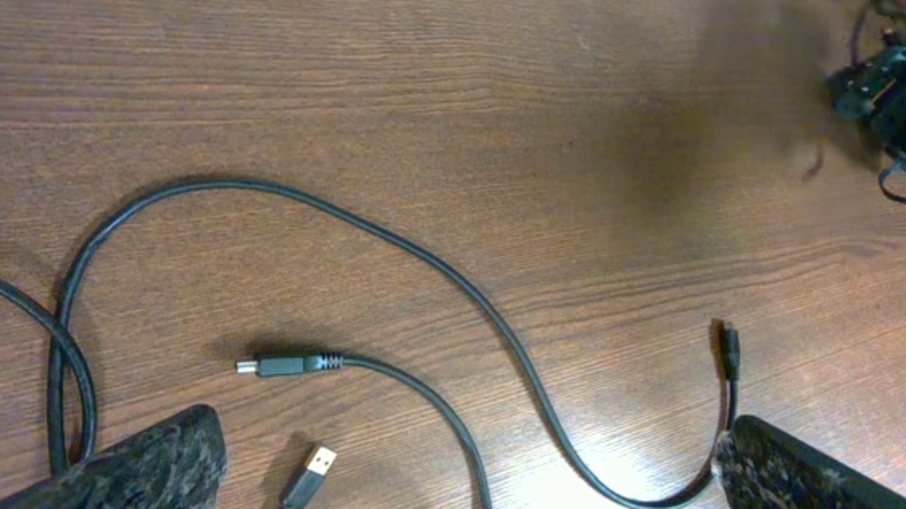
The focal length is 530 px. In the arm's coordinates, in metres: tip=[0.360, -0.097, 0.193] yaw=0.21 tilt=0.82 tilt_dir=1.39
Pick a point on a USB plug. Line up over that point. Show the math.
USB plug: at (315, 471)
Where the gripper would land: (333, 416)
Offset right in the image ≈ -0.008 m
Offset up in the image ≈ -0.026 m
Image right, in the arm's axes = (cos(yaw), sin(yaw)) = (cos(0.21), sin(0.21)) = (0.978, 0.208)
Image up, in the arm's axes = (-sin(yaw), cos(yaw)) = (-0.208, 0.978)
Move = offset right × image right + offset up × image up = -0.008 × (0.978, 0.208) + (-0.026) × (-0.208, 0.978) = (-0.002, -0.027) m
Goal = tip + move = (0.360, -0.097) + (-0.002, -0.027) = (0.358, -0.124) m
Length of the move = √((-0.002)² + (-0.027)²) = 0.027 m
Lined up before moving (within 0.02 m)? 0.027 ≥ 0.02, so no
